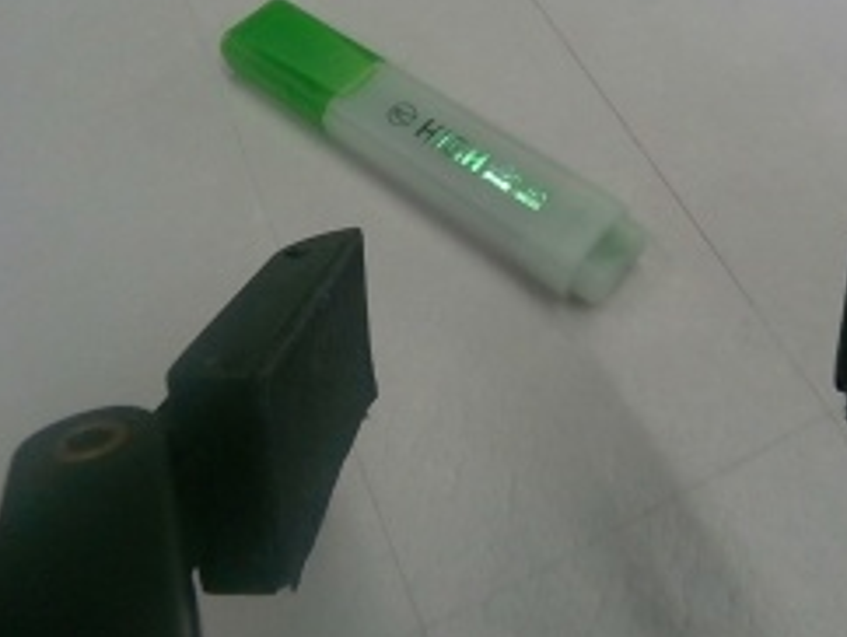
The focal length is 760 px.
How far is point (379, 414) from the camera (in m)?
0.159
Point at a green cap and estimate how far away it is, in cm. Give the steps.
Pixel: (285, 50)
Edges: (274, 93), (318, 21)
Size in the image = √((318 - 274)² + (93 - 21)²) = 84 px
Actual size ≈ 2.2 cm
Depth = focal length × actual size / size in the image = 760 × 2.2 / 84 = 19.9 cm
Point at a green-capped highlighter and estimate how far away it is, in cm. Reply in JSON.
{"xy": [537, 211], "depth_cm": 16.7}
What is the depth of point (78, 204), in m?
0.184
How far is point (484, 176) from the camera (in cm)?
17.2
